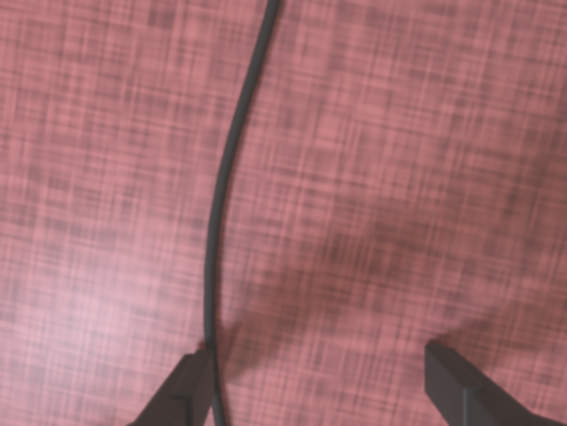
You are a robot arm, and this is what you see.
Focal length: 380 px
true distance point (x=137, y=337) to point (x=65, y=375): 3 centimetres
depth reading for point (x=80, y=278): 13 centimetres
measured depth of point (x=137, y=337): 13 centimetres
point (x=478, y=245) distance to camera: 13 centimetres
